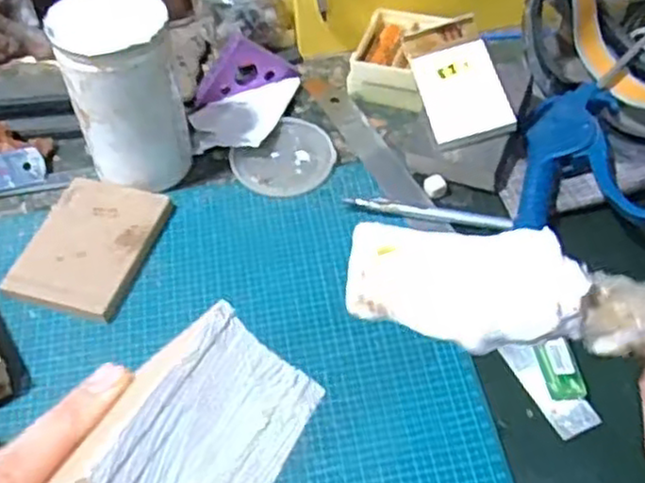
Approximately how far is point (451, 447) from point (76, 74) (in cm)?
32.2

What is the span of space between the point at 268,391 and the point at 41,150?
43.0cm

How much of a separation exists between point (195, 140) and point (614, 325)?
421 millimetres

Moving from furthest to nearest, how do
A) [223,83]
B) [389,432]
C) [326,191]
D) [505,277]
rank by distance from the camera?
1. [223,83]
2. [326,191]
3. [389,432]
4. [505,277]

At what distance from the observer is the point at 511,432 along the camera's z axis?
40.0cm

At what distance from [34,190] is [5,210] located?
0.088ft

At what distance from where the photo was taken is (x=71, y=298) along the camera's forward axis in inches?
17.98

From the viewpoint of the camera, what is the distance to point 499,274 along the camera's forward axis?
0.179 meters

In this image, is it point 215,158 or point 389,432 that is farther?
point 215,158

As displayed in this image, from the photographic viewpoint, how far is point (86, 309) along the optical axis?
449 mm

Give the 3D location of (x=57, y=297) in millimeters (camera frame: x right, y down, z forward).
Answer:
(-176, 37, 459)

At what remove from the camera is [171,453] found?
0.526 ft

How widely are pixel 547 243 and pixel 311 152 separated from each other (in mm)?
371

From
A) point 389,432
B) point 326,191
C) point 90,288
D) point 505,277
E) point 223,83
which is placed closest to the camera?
point 505,277

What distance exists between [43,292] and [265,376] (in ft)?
1.075

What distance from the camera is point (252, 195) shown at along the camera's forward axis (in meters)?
0.516

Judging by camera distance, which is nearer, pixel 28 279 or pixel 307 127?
pixel 28 279

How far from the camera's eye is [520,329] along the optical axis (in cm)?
17.6

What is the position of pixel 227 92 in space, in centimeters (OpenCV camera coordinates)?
(-8.1, -12.6, 59.3)

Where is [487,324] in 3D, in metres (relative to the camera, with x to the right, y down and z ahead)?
(0.042, 0.021, 0.177)

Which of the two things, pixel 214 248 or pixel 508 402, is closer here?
pixel 508 402

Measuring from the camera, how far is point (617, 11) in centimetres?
54.8

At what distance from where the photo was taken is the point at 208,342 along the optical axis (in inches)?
7.01
